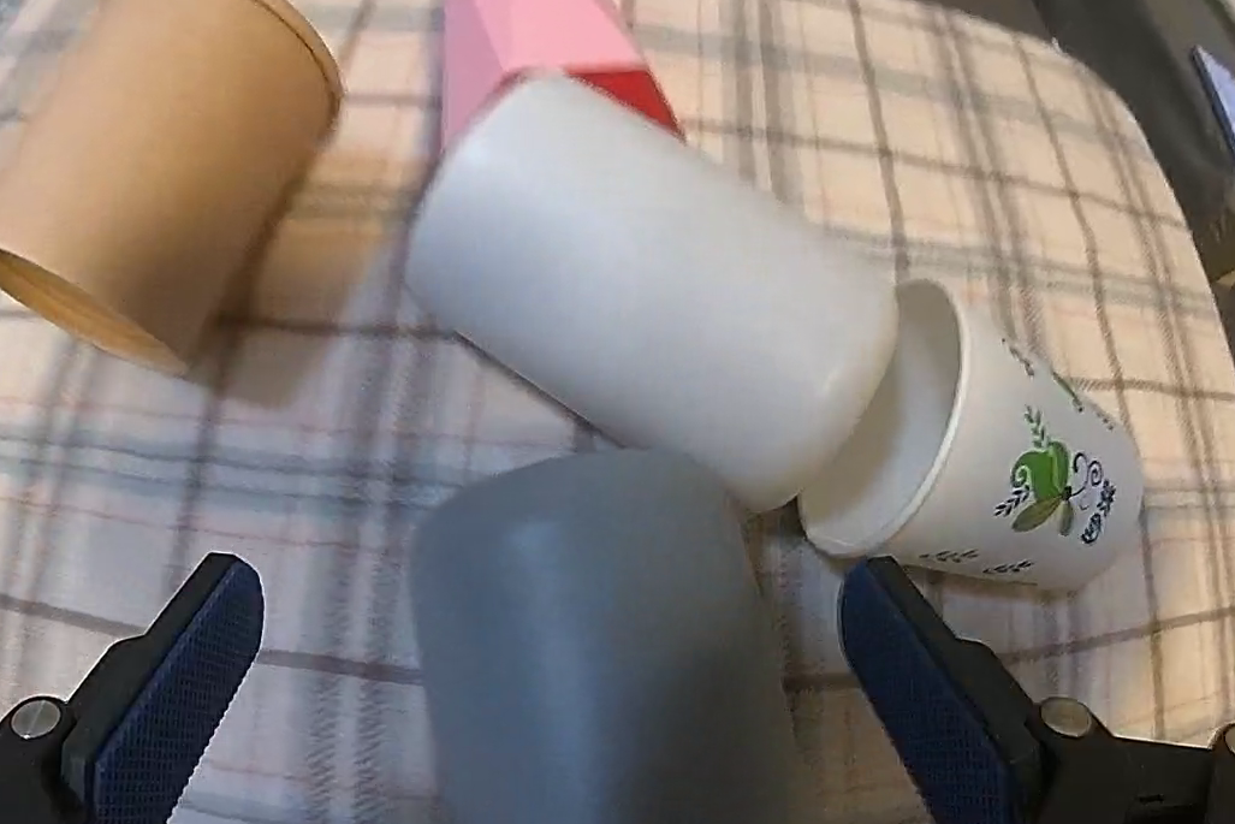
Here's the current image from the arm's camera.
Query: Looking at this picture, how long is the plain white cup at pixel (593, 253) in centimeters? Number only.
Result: 10.1
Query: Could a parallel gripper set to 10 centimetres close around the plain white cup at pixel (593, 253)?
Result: Yep.
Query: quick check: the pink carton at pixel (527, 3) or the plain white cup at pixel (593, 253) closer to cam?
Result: plain white cup
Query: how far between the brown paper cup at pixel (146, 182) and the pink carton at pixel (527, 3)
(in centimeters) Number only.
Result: 11.2
